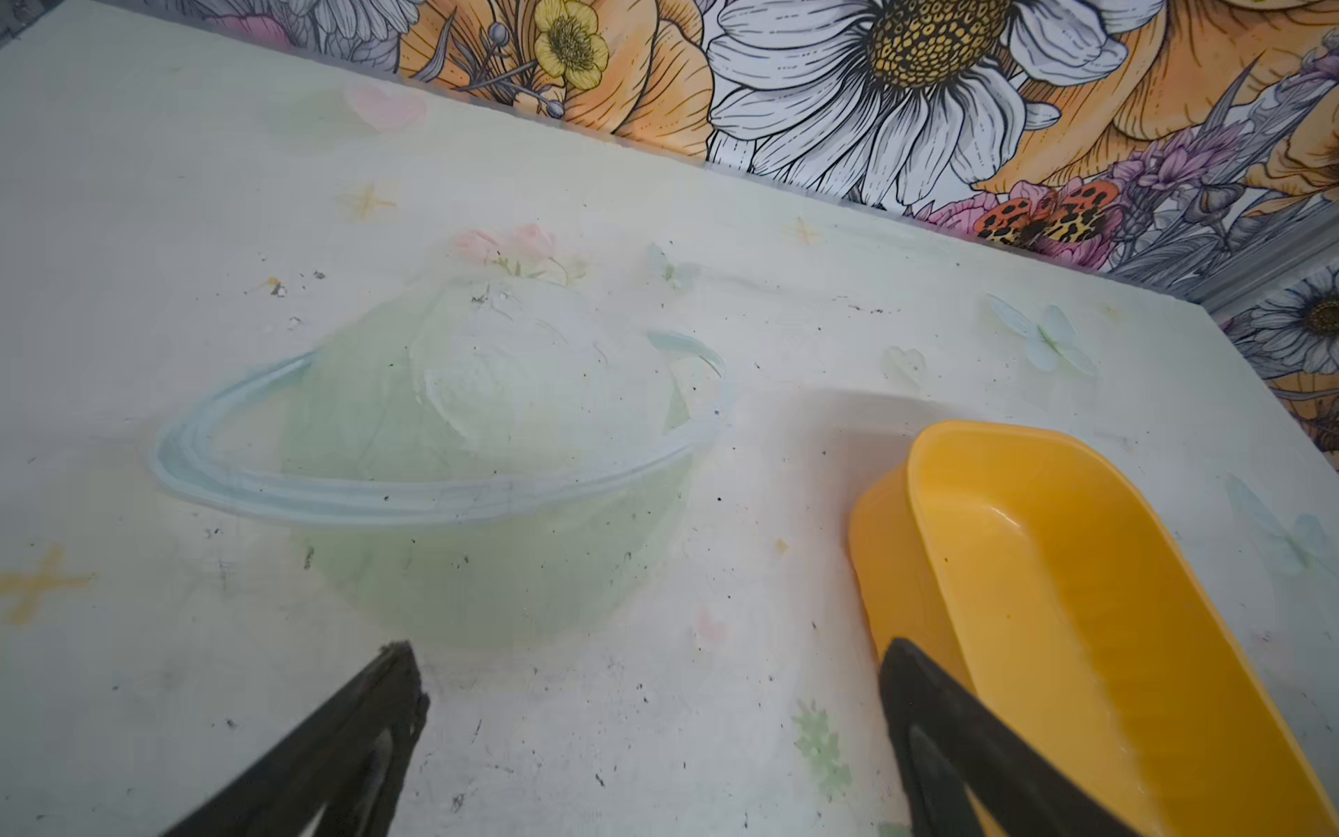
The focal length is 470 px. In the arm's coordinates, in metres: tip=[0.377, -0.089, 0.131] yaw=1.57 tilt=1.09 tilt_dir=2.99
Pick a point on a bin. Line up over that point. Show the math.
Bin: pixel (1051, 580)
Going straight down, the gripper lands at: (567, 714)
Gap right in the picture ≈ 0.291 m
Gap up in the picture ≈ 0.065 m
Picture right, in the arm's axes = (cos(yaw), sin(yaw)) = (cos(1.57), sin(1.57)) = (0.001, 1.000)
Picture up, in the arm's axes = (-sin(yaw), cos(yaw)) = (-1.000, 0.001)
Move = gap right × picture right + gap up × picture up = 0.291 × (0.001, 1.000) + 0.065 × (-1.000, 0.001) = (-0.065, 0.291) m
Goal = tip + move = (0.377, -0.089) + (-0.065, 0.291) = (0.312, 0.202) m
Length of the move = √((-0.065)² + 0.291²) = 0.298 m
Already lined up (within 0.02 m)? 0.298 ≥ 0.02, so no
